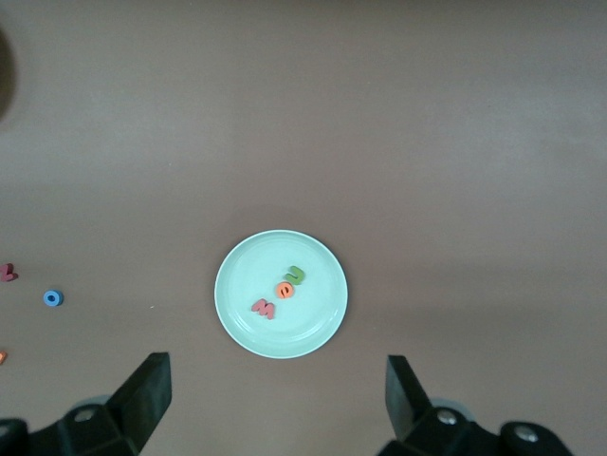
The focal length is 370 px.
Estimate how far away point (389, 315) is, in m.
0.576
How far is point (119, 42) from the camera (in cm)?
52.5
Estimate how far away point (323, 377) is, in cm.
58.9
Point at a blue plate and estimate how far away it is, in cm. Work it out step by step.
Location: (308, 317)
Endpoints: (214, 294), (346, 294)
Span in pixels = 346 - 214 = 132 px
Physical span: about 19.8 cm
Depth = focal length * physical span / span in pixels = 370 * 19.8 / 132 = 55.5 cm
